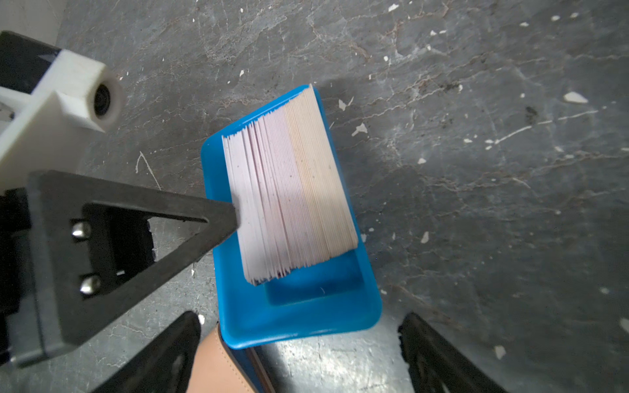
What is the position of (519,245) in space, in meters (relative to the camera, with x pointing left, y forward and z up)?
(-0.116, 0.118, -0.024)

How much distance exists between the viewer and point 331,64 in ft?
0.588

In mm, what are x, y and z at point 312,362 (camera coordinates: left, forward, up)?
(-6, 150, -105)

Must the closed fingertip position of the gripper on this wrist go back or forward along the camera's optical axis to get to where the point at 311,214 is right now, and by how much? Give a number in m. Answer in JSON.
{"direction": "forward", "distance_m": 0.019}

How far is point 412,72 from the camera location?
153 mm

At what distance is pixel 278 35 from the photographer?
205 millimetres

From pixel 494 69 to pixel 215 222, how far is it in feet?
0.611

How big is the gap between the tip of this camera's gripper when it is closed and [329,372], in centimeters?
7.7

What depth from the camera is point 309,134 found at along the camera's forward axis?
0.122 m

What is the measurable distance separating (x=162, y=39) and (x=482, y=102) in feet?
1.149

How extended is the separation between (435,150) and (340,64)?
0.315 feet

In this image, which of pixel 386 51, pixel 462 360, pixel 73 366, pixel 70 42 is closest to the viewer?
pixel 462 360

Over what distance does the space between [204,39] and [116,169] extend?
0.184m

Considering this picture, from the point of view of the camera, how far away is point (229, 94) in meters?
0.219

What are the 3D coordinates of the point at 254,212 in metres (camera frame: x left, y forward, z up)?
(0.028, 0.127, -0.008)

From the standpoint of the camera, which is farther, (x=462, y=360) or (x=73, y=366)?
(x=73, y=366)

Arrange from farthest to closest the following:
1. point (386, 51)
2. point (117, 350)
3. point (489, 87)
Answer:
point (117, 350)
point (386, 51)
point (489, 87)

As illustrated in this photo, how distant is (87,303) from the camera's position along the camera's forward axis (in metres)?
0.084

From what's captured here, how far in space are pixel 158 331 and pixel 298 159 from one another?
210mm

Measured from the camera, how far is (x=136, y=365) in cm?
6.6

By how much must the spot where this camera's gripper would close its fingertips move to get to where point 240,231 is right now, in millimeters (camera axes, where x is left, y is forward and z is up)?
(37, 32, 32)

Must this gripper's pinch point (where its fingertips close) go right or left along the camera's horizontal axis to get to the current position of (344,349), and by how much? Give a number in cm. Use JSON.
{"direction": "right", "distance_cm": 2.6}

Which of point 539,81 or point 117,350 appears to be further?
point 117,350

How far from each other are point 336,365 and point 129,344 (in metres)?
0.213

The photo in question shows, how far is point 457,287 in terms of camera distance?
126 mm

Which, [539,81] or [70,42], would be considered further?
[70,42]

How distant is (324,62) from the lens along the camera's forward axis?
0.181 meters
